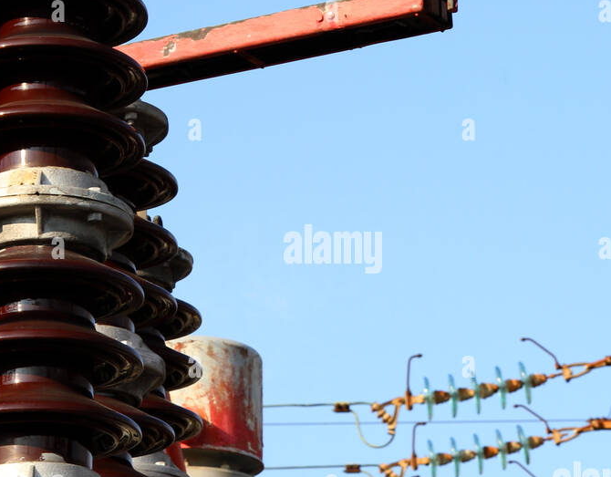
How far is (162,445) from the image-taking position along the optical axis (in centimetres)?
607

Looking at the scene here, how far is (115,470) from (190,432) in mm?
1126

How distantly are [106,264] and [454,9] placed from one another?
3.47 meters

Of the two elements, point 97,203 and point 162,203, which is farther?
point 162,203

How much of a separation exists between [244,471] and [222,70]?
267 cm

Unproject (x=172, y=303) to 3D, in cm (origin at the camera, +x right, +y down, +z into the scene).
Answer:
(-51, 25, 670)

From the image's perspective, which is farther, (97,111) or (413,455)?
(413,455)

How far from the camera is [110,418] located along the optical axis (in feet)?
16.7

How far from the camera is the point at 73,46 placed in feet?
18.3

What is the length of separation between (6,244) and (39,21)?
2.76 feet

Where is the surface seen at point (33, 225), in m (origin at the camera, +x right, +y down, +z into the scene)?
(-0.82, -0.04, 5.28)

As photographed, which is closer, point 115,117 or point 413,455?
point 115,117

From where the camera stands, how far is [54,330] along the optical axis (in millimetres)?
5092

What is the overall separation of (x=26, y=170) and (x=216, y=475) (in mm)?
5301

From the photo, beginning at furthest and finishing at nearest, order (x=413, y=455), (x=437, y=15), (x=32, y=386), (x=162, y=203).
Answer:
(x=413, y=455) → (x=437, y=15) → (x=162, y=203) → (x=32, y=386)

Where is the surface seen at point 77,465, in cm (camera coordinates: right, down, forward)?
(-65, 64, 491)

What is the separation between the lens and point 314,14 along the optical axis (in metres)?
8.46

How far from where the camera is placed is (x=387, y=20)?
27.5 ft

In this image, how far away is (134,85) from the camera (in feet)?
19.2

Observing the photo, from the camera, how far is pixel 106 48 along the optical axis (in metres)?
5.70

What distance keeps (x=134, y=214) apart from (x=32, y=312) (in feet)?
2.20

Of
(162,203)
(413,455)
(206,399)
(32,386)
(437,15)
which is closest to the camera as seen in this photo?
(32,386)

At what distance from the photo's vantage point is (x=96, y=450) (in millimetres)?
5251
